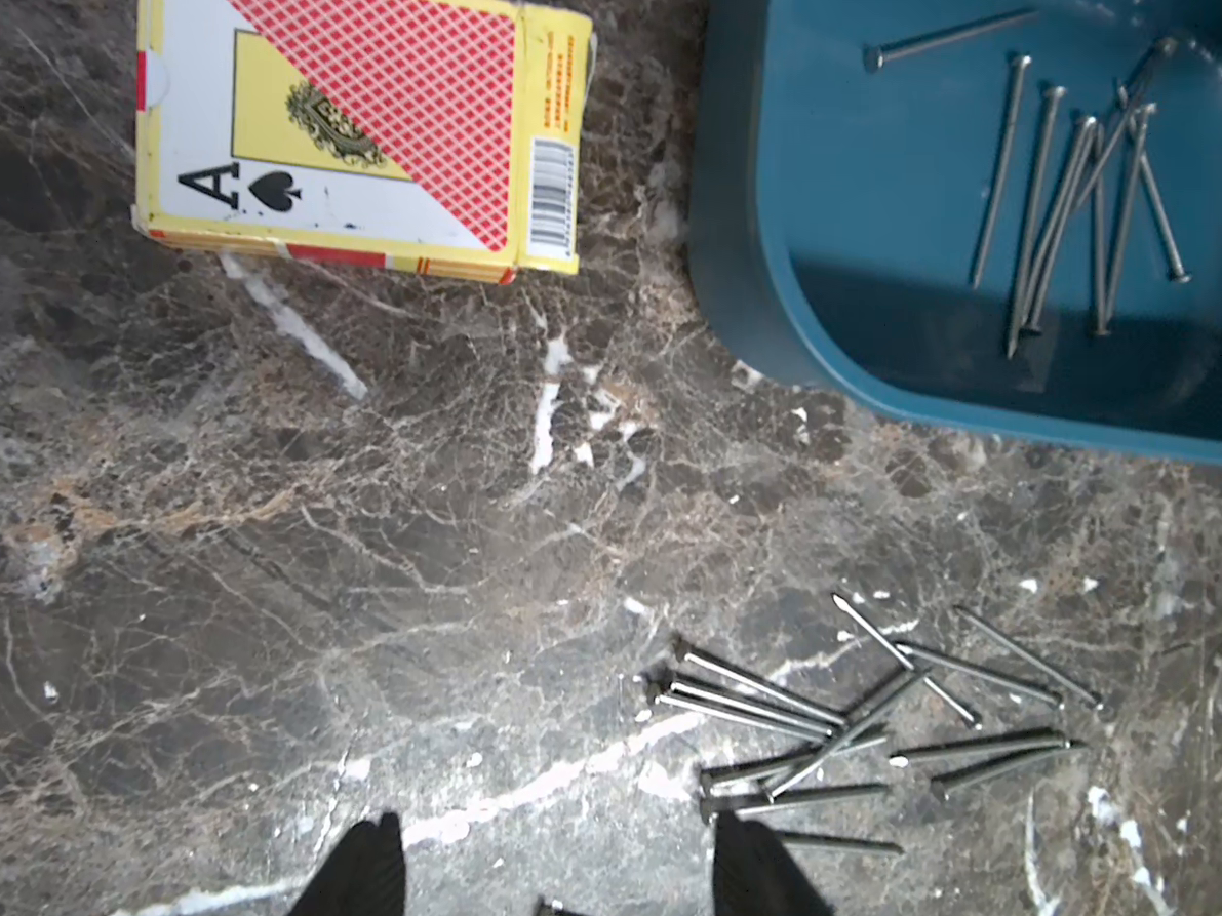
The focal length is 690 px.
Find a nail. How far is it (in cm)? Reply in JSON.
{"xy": [1021, 61], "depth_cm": 23.7}
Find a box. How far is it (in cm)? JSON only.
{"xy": [357, 112], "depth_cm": 17.3}
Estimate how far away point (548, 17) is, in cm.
18.2
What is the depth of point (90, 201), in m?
0.175
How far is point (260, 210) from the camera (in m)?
0.167
